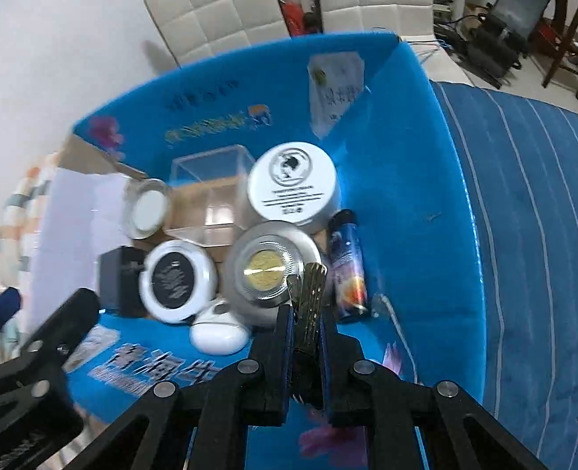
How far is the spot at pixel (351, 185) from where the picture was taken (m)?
About 0.210 meters.

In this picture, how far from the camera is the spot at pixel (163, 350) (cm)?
About 19.0 centimeters.

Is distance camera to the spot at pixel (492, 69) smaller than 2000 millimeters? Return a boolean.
True

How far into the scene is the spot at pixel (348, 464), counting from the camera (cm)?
About 8.4 centimeters.

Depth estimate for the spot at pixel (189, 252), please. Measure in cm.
About 21.9 centimeters.

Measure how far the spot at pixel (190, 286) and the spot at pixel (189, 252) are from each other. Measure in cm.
About 2.9 centimeters.

